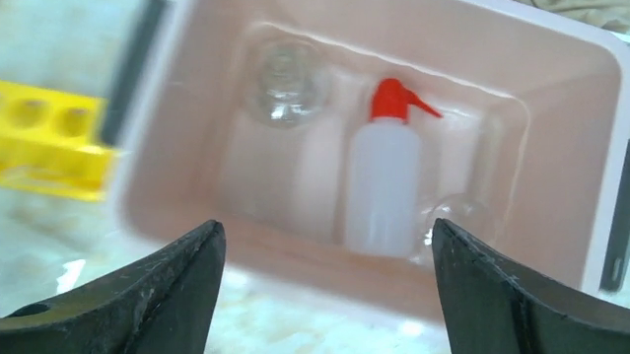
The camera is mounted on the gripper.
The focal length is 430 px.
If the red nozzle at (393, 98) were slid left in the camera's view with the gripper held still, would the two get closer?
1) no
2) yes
2) yes
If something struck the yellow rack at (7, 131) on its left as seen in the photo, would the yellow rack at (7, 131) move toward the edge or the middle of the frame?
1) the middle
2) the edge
1) the middle
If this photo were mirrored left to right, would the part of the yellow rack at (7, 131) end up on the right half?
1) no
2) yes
2) yes
